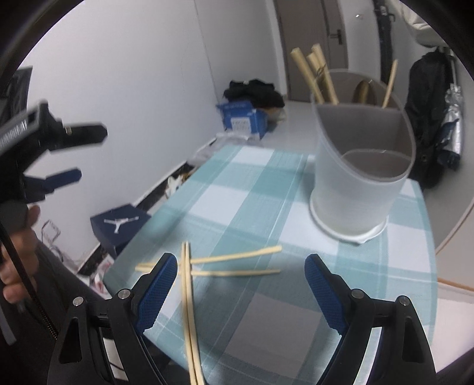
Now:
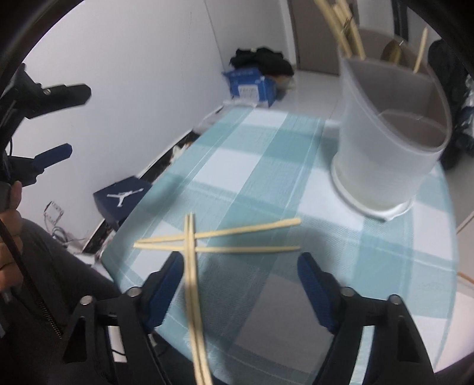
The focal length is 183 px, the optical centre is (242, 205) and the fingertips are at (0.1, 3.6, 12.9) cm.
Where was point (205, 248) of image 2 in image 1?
[199, 272]
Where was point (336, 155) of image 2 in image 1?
[314, 190]
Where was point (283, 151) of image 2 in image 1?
[269, 187]
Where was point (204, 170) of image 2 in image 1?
[199, 204]
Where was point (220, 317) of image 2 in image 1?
[212, 331]
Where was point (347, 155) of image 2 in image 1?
[320, 191]
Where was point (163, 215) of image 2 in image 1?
[161, 243]
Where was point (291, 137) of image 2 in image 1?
[275, 174]
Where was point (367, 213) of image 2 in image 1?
[341, 239]
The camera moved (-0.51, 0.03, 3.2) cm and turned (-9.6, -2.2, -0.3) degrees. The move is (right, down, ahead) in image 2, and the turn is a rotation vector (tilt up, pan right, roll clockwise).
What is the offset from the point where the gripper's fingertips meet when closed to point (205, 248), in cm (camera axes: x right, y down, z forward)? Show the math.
Same point in image 1: (199, 272)
Lens distortion: too large to triangulate
Depth: about 17.6 cm
Right of the camera = (x - centre x) * depth / focal length = (205 - 242) * 17.6 / 183 = -3.6 cm
Down from the camera = (y - centre y) * depth / focal length = (248 - 205) * 17.6 / 183 = 4.1 cm
From the fingertips = (right, down, depth) - fingertips = (-3.6, 4.1, 17.6) - (0.1, 3.6, 12.9) = (-3.7, 0.5, 4.7) cm
Between the fingers? no
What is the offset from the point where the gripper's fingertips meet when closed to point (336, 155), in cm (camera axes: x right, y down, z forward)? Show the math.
Same point in image 1: (314, 190)
Lens distortion: too large to triangulate
Depth: about 18.6 cm
Right of the camera: about 10.9 cm
Down from the camera: about -5.7 cm
From the fingertips = (right, down, depth) - fingertips = (10.9, -5.7, 18.6) - (0.1, 3.6, 12.9) = (10.8, -9.3, 5.7) cm
Between the fingers? no
